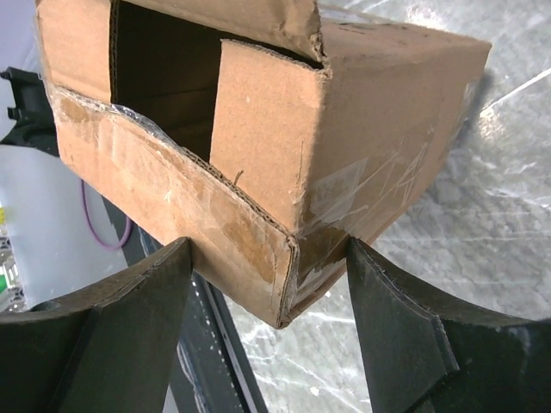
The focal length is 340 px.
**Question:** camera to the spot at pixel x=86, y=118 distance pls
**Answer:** roughly 162 mm

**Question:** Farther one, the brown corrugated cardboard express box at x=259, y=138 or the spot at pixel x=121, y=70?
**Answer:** the spot at pixel x=121, y=70

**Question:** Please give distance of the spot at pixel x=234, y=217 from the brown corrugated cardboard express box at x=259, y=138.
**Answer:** roughly 30 mm

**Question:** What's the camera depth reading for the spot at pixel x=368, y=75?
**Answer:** roughly 98 mm

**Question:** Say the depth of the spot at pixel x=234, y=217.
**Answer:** roughly 118 mm

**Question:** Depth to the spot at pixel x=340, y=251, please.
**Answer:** roughly 143 mm

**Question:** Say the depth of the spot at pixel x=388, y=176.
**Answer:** roughly 153 mm

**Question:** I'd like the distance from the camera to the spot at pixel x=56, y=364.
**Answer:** roughly 59 mm

